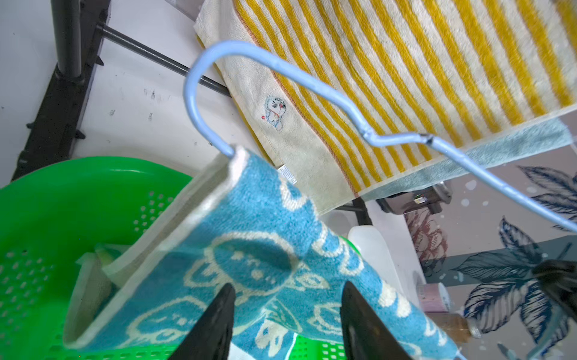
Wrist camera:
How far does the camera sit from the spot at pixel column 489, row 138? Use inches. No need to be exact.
The spot at pixel column 489, row 138 sits 8 inches from the camera.
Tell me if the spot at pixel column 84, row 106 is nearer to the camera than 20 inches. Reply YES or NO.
YES
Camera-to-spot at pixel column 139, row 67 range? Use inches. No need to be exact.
From the lens, the spot at pixel column 139, row 67 is about 11 inches away.
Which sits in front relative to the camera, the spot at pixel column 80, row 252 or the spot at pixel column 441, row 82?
The spot at pixel column 80, row 252 and the spot at pixel column 441, row 82 differ in depth, and the closer of them is the spot at pixel column 80, row 252.
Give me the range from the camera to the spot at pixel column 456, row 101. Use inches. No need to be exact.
The depth of the spot at pixel column 456, row 101 is 8 inches.
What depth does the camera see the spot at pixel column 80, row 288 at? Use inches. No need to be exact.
The camera's distance to the spot at pixel column 80, row 288 comes out to 6 inches.
